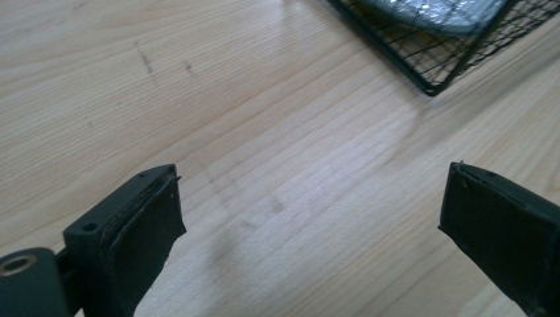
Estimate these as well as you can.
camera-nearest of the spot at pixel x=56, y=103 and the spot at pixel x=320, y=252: The spot at pixel x=320, y=252
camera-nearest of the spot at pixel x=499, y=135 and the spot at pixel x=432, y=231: The spot at pixel x=432, y=231
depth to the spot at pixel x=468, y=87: 166 millimeters
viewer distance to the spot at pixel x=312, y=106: 163 millimeters
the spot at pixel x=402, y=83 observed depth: 168 millimeters
